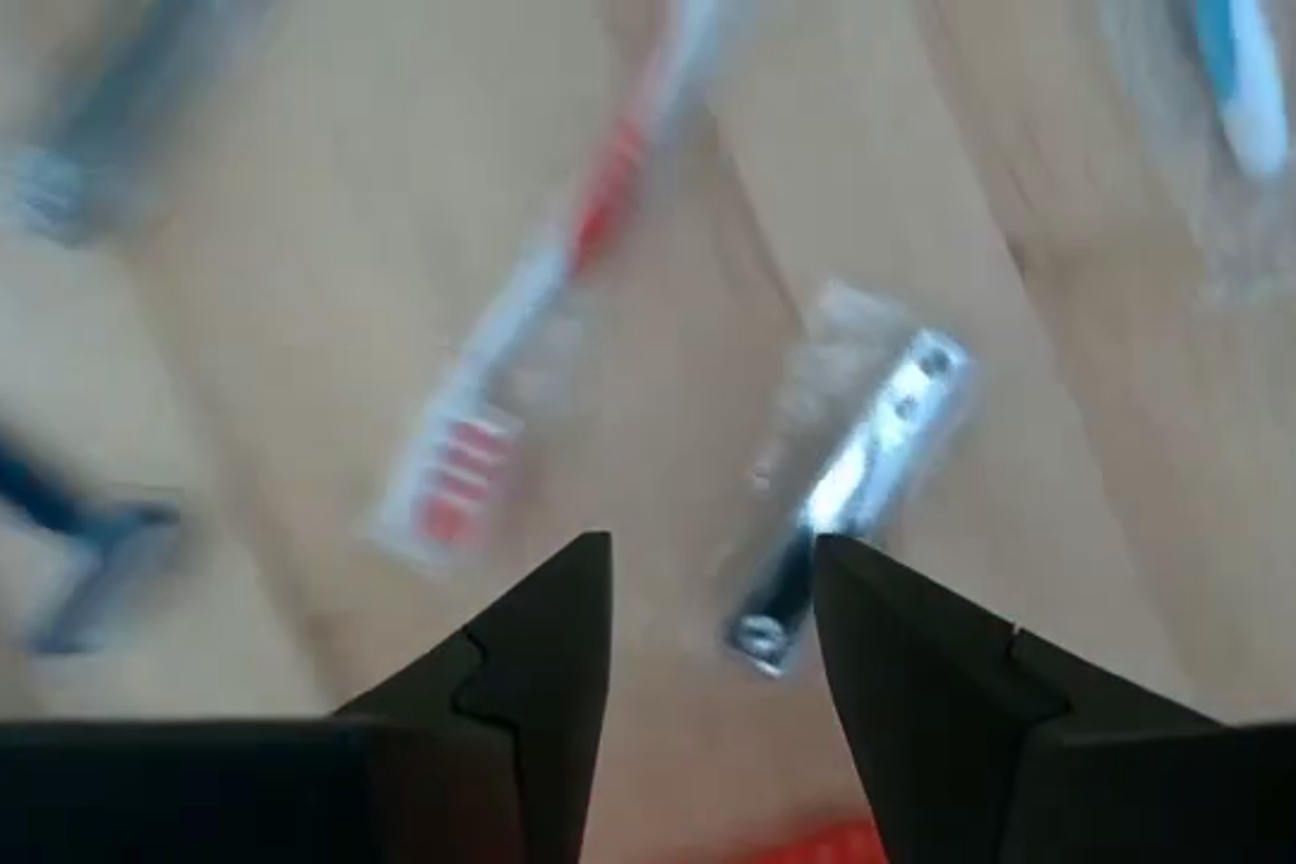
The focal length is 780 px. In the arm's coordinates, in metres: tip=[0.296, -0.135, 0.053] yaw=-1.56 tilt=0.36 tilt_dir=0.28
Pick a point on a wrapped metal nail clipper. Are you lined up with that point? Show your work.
Wrapped metal nail clipper: pixel (846, 490)
Going straight down, the gripper lands at: (722, 527)
Error right in the image: about 0.026 m
Error up in the image: about 0.009 m
Image right, in the arm's axes = (cos(yaw), sin(yaw)) = (cos(-1.56), sin(-1.56)) = (0.011, -1.000)
Image up, in the arm's axes = (-sin(yaw), cos(yaw)) = (1.000, 0.011)
Move = error right * image right + error up * image up = 0.026 * (0.011, -1.000) + 0.009 * (1.000, 0.011) = (0.009, -0.026) m
Target = tip + move = (0.296, -0.135) + (0.009, -0.026) = (0.305, -0.161) m
Distance to move = sqrt(0.009^2 + (-0.026)^2) = 0.028 m
Lined up (within 0.02 m)? 0.028 >= 0.02, so no
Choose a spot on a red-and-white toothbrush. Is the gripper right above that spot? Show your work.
Red-and-white toothbrush: pixel (502, 330)
Going straight down, the gripper lands at: (722, 527)
Error right in the image: about -0.046 m
Error up in the image: about 0.042 m
Image right, in the arm's axes = (cos(yaw), sin(yaw)) = (cos(-1.56), sin(-1.56)) = (0.011, -1.000)
Image up, in the arm's axes = (-sin(yaw), cos(yaw)) = (1.000, 0.011)
Move = error right * image right + error up * image up = -0.046 * (0.011, -1.000) + 0.042 * (1.000, 0.011) = (0.041, 0.046) m
Target = tip + move = (0.296, -0.135) + (0.041, 0.046) = (0.337, -0.089) m
Distance to move = sqrt(0.041^2 + 0.046^2) = 0.062 m
Lined up (within 0.02 m)? 0.062 >= 0.02, so no
